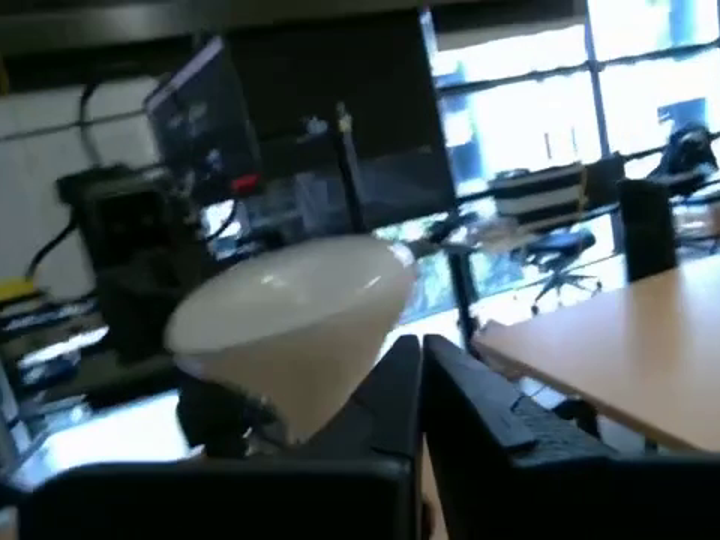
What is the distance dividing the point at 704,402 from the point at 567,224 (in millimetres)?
1751

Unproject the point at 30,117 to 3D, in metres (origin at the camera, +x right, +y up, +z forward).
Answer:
(-1.620, 0.749, 2.437)

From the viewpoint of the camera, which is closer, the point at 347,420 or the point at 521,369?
the point at 347,420

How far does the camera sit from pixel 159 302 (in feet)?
0.858

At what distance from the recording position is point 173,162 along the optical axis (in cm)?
128.9

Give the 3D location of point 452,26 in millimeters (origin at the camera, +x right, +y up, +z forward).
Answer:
(615, 1622, 3217)

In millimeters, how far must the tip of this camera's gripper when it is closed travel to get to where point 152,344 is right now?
209

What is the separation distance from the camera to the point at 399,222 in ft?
10.395

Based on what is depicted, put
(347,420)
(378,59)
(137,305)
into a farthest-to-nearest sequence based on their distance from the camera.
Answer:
(378,59)
(137,305)
(347,420)

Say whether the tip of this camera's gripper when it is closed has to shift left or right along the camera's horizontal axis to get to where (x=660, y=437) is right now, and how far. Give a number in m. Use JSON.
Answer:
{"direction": "right", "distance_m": 0.353}

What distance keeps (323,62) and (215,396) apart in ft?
8.934

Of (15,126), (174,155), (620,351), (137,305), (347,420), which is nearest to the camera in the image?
(347,420)

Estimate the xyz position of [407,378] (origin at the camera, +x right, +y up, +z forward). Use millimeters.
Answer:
(8, -18, 81)

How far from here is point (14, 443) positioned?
8.674 ft

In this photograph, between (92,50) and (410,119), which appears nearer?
(92,50)

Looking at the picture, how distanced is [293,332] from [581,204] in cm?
235.9

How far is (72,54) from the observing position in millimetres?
2470

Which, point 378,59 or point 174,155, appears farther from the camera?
point 378,59

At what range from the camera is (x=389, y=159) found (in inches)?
123.35

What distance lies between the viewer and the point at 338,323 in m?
0.154

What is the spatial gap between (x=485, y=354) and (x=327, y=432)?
0.967 m

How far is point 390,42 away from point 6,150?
217.3 cm

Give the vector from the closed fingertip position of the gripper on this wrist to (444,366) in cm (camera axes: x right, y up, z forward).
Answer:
(0.1, 0.2, -2.3)

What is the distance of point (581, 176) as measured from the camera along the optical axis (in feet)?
7.309

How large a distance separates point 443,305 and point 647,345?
2407 mm

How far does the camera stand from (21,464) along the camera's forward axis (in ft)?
8.706

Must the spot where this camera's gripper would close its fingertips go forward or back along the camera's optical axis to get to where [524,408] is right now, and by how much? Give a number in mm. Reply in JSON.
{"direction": "back", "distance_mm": 40}
